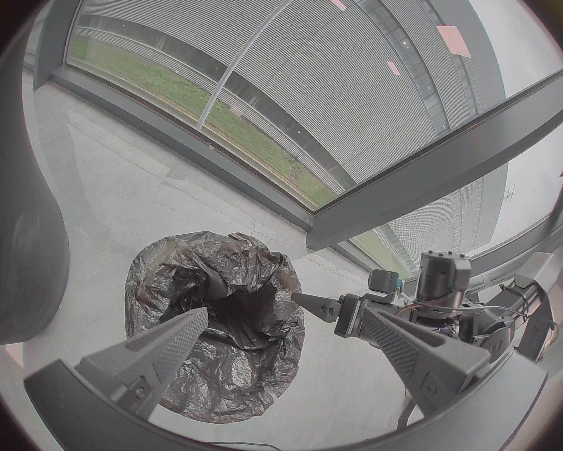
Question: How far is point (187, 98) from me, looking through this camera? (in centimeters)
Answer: About 39 cm.

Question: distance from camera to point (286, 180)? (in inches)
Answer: Approximately 25 in.

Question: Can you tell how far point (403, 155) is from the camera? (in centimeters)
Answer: I'd say 47 cm.

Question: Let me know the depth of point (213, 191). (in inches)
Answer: The camera is 20 in from point (213, 191).

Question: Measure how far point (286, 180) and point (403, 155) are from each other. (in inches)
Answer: Around 18 in.

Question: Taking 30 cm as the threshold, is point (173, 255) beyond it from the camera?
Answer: No.

